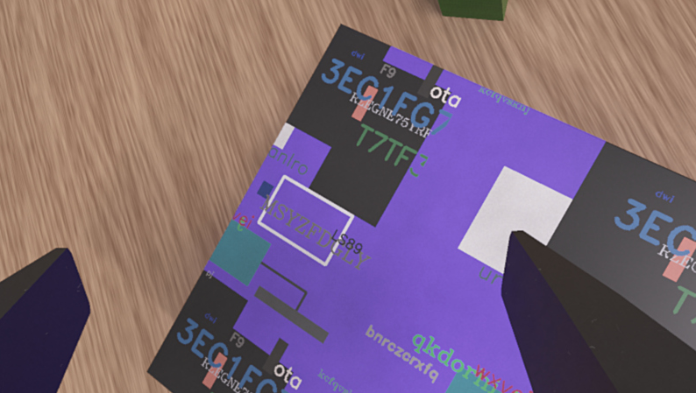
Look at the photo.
Say which is nearer to the lens: point [107, 148] or the box at pixel [422, 242]. -> The box at pixel [422, 242] is in front.
Say which is nearer to the lens: point [546, 151] or point [661, 116]. -> Point [546, 151] is in front.
Say which is nearer to the lens: point [123, 326] or point [506, 157]. -> Point [506, 157] is in front.
Say which is nearer to the lens: point [639, 254] or point [126, 163]. -> Point [639, 254] is in front.
If you measured straight from the box at pixel [422, 242] to point [546, 151] with a ruler, what would you get? A rough figure will do. -> They're about 7 cm apart.
What is the Euclidean distance between point [123, 326] and point [107, 148]? A rough figure will do. -> My estimate is 13 cm.
